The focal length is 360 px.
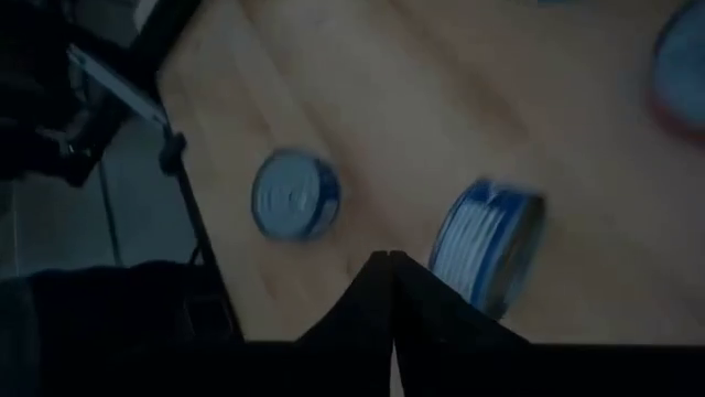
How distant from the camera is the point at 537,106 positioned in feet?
0.81

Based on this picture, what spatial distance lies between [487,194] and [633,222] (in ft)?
0.33

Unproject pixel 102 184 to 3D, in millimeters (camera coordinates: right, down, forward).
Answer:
(-1867, -121, 2632)

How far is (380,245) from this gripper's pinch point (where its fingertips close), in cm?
19.4

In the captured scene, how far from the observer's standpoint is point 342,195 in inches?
13.06

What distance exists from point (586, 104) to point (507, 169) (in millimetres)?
63

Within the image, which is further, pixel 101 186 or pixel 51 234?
pixel 51 234

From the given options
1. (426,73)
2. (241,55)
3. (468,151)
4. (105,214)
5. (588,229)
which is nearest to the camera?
(588,229)

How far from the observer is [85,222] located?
2.71m

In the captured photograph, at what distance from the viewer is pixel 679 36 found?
0.613 feet

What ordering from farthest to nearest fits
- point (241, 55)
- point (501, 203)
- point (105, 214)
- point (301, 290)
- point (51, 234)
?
point (51, 234) → point (105, 214) → point (241, 55) → point (301, 290) → point (501, 203)

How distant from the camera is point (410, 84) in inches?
12.08

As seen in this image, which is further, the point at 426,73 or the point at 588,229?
the point at 426,73

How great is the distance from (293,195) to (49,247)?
3.79 metres

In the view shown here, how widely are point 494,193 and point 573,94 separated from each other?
11.1 cm

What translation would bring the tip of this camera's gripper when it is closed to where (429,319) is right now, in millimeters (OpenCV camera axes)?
(3, 3, -45)

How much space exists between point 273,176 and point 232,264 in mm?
131

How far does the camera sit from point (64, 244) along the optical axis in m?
2.88

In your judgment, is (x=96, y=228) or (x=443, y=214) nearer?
(x=443, y=214)

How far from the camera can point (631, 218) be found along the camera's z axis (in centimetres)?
21.1

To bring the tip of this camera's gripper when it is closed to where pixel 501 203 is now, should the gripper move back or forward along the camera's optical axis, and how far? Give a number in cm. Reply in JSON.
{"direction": "forward", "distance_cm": 7.3}

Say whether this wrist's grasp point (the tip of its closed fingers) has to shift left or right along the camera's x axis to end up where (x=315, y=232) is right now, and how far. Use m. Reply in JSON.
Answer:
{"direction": "left", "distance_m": 0.045}

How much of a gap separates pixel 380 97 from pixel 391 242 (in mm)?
130

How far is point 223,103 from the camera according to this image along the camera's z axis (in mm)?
457

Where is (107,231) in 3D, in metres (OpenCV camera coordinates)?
(-1.726, 0.211, 2.478)

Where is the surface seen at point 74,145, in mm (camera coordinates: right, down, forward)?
(-515, -103, 651)

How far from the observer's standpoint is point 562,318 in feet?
0.73
